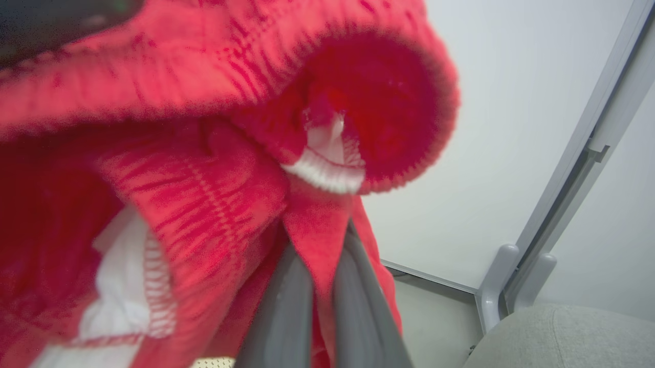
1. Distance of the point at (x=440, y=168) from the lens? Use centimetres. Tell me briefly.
From where the picture was taken, the point at (x=440, y=168) is about 55.7 centimetres away.
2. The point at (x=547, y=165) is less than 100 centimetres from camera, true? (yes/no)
yes
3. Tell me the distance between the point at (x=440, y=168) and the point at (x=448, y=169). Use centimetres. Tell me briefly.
The 3D distance between the point at (x=440, y=168) and the point at (x=448, y=169) comes to 1.6 centimetres.
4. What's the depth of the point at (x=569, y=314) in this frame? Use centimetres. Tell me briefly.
The point at (x=569, y=314) sits 30.3 centimetres from the camera.
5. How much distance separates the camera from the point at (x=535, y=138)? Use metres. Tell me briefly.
In camera coordinates, the point at (x=535, y=138) has a depth of 0.472 metres.
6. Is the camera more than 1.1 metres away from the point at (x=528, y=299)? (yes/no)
no
